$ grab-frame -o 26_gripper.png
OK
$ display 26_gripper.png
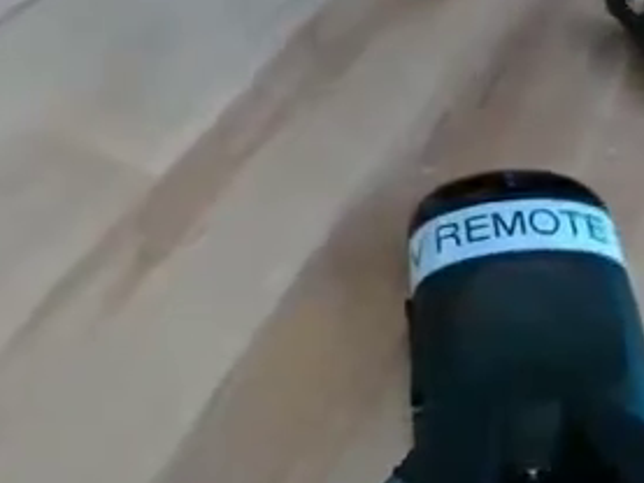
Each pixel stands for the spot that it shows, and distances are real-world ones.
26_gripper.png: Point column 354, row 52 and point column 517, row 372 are 118 millimeters apart.
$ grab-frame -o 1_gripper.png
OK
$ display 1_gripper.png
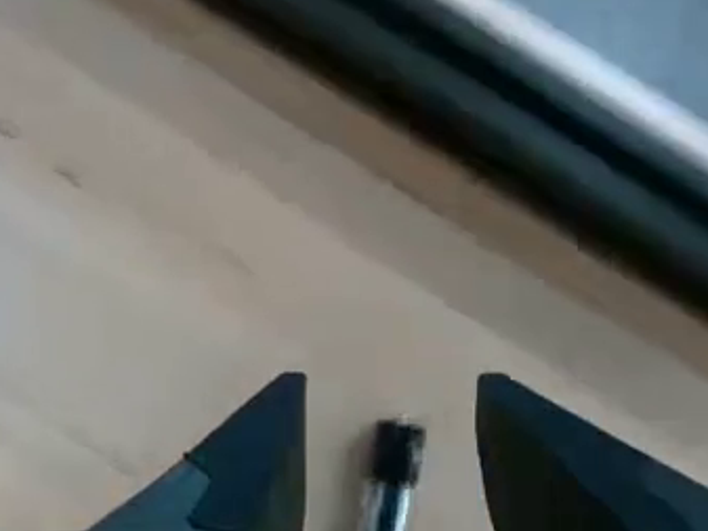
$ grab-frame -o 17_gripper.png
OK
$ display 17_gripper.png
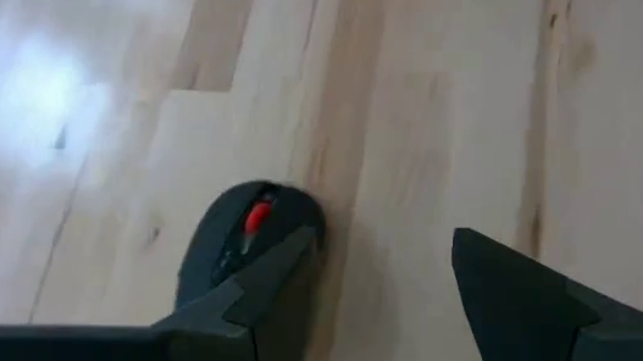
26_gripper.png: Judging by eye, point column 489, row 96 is 189 millimeters from the camera.
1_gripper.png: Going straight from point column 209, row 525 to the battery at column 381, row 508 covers 76 millimeters.
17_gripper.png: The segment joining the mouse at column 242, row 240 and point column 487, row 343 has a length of 114 millimeters.
